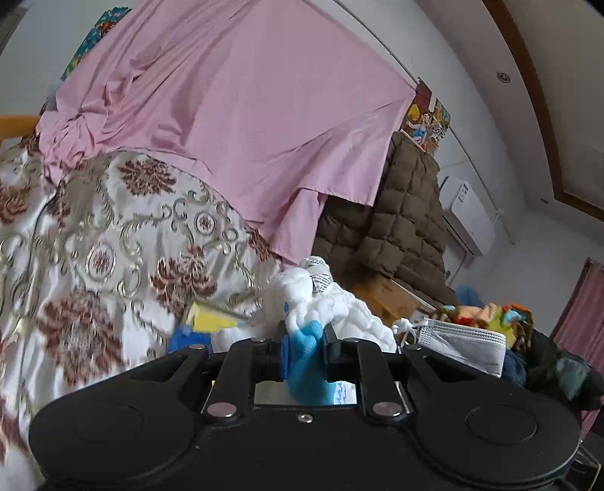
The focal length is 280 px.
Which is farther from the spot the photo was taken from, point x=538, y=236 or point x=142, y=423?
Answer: point x=538, y=236
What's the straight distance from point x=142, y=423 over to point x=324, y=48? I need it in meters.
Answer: approximately 1.364 m
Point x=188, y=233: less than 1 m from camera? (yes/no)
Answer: yes
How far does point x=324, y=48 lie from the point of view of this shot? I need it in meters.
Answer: approximately 0.992 m
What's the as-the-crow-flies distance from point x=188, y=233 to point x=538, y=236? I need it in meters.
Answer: approximately 3.293 m
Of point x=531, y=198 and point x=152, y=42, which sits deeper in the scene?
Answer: point x=531, y=198
